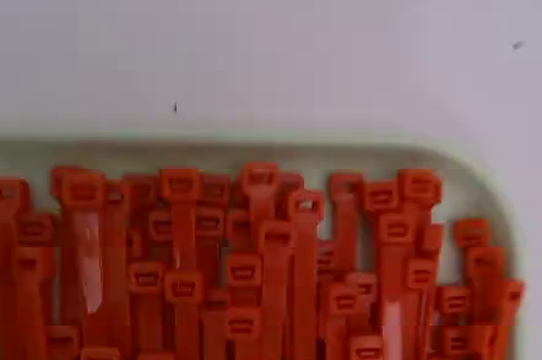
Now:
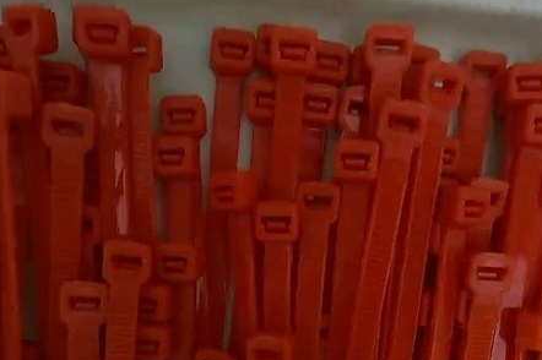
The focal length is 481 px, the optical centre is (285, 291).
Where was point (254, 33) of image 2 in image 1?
[156, 176]
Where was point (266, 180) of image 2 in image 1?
[174, 293]
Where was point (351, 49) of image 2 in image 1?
[231, 180]
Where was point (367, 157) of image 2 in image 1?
[252, 268]
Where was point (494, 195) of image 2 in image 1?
[366, 285]
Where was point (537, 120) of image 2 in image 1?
[389, 226]
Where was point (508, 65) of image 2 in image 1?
[363, 182]
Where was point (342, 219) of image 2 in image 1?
[239, 320]
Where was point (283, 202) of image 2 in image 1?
[188, 311]
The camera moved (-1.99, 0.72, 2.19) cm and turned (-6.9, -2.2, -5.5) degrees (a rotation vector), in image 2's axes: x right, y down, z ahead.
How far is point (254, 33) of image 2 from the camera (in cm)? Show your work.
Match in image 1: (156, 176)
Lens distortion: small
Without the rotation = (156, 176) rotated by (6.9, 2.2, 5.5) degrees = (186, 103)
Disparity in y = 103 - 33 = 70 px
Pixels from centre = 103 - 291 = -188 px
Depth = (focal length * move down - pixels from centre * move ahead) / disparity = (481 * 0.72 - (-188) * 2.19) / 70 = (346.32 - (-411.72)) / 70 = 758.04 / 70 = 10.8 cm
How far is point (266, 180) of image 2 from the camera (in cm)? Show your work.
Match in image 1: (174, 293)
Lens distortion: small
Without the rotation = (174, 293) rotated by (6.9, 2.2, 5.5) degrees = (196, 225)
Disparity in x = 196 - 266 = -70 px
Pixels from centre = 196 - 285 = -89 px
Depth = (focal length * move right - pixels from centre * move ahead) / disparity = (481 * (-1.99) - (-89) * 2.19) / (-70) = (-957.19 - (-194.91)) / (-70) = -762.28 / (-70) = 10.9 cm
